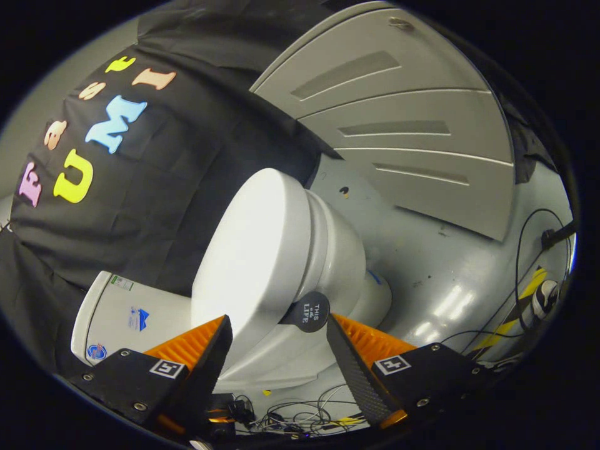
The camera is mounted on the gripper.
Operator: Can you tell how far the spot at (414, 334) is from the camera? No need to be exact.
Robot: Somewhere near 369 mm.
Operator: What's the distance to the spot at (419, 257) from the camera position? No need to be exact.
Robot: Looks like 460 mm.
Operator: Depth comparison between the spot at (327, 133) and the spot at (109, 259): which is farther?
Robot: It would be the spot at (109, 259).
